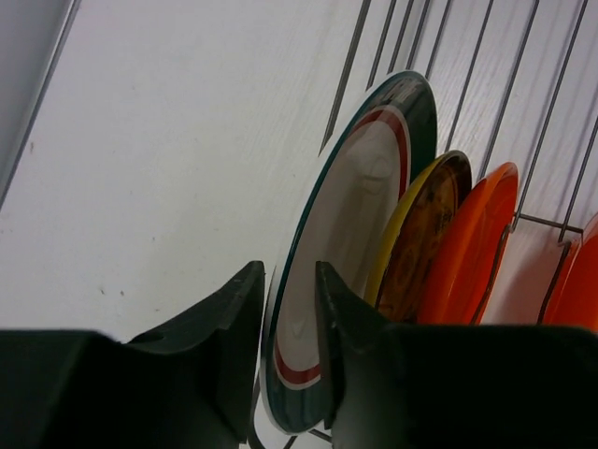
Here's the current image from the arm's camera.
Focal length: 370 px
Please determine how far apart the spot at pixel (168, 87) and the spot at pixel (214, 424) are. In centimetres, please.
37.0 centimetres
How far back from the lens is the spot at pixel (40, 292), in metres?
0.417 metres
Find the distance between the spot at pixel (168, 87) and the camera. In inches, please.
14.6 inches
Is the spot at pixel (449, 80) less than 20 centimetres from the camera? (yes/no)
no
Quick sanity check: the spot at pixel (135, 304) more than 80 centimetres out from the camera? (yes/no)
no
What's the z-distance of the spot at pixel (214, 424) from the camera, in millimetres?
74 millimetres
